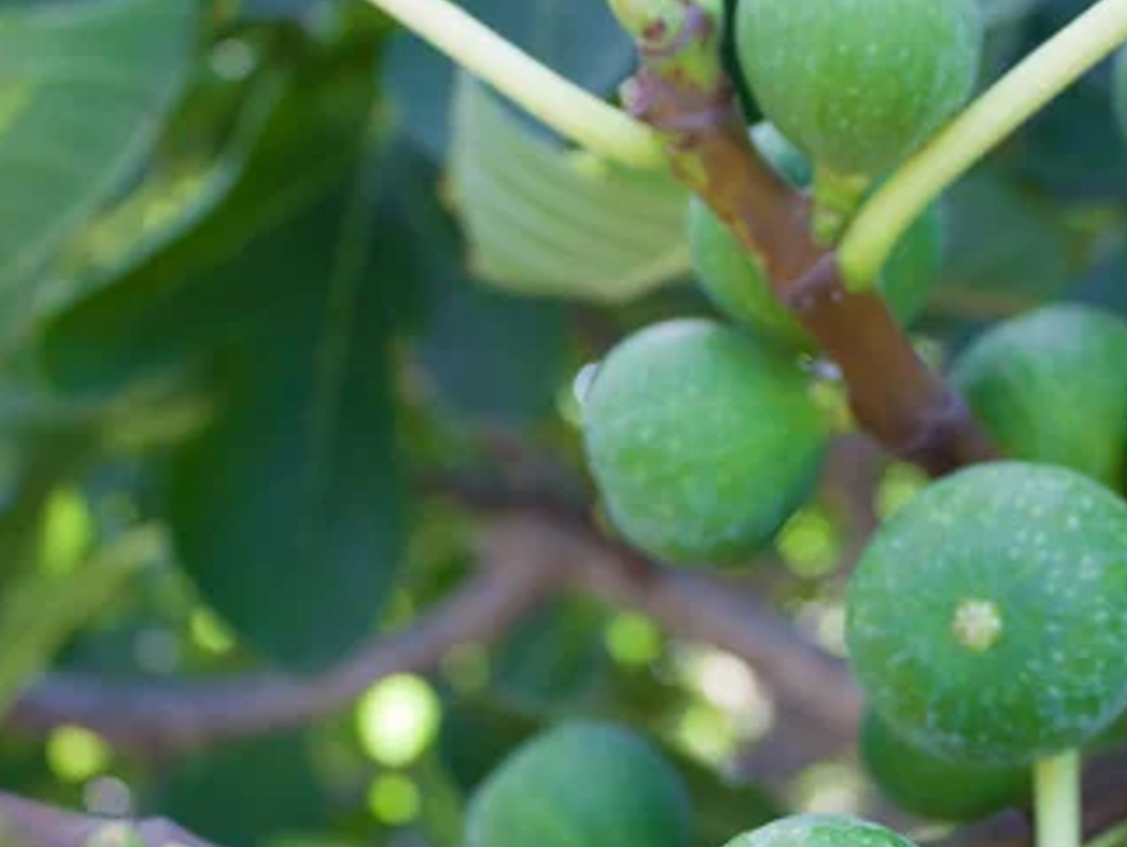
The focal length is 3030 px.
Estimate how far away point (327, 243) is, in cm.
66.1
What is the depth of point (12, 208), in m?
0.561
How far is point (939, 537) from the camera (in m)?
0.363
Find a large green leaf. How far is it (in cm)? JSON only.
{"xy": [278, 372], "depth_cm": 65.8}
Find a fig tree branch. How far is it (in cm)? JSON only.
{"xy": [782, 225], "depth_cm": 35.9}
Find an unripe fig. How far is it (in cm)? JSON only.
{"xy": [1006, 614], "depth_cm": 35.7}
